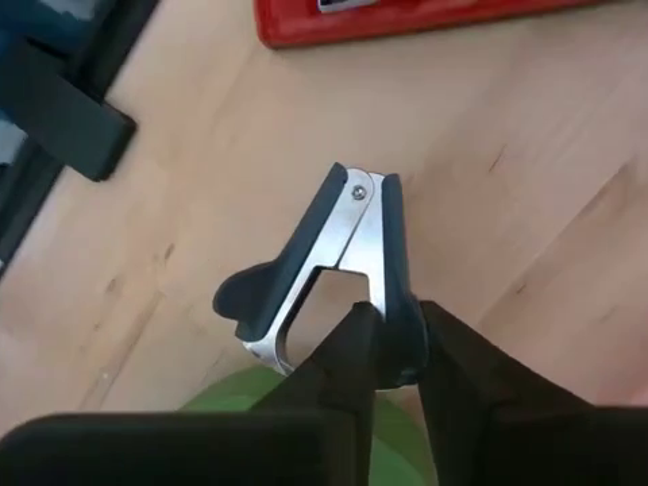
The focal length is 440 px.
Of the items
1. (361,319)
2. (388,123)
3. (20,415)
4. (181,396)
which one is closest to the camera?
(361,319)

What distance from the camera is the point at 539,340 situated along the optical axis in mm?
130

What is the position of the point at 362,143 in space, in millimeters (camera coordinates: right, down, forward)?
(12, -31, 137)

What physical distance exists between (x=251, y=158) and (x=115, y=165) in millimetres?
52

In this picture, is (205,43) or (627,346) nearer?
(627,346)

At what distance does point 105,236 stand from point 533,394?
155 millimetres

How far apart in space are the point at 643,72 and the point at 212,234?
0.459 feet

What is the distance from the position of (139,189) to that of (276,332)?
84 mm

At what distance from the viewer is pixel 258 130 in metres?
0.146

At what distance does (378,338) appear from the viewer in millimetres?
93

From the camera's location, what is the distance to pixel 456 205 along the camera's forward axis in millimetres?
132

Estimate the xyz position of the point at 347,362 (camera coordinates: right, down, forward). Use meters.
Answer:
(0.004, 0.020, 0.072)

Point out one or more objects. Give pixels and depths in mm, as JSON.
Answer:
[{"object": "black-and-metal staple remover", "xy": [319, 263], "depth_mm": 111}, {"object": "green tape roll", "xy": [394, 444], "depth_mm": 123}]

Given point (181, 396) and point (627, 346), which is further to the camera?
point (181, 396)

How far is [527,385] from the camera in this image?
63mm

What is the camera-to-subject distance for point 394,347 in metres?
0.103

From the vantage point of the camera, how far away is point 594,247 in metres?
0.122

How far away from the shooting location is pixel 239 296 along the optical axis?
126 millimetres
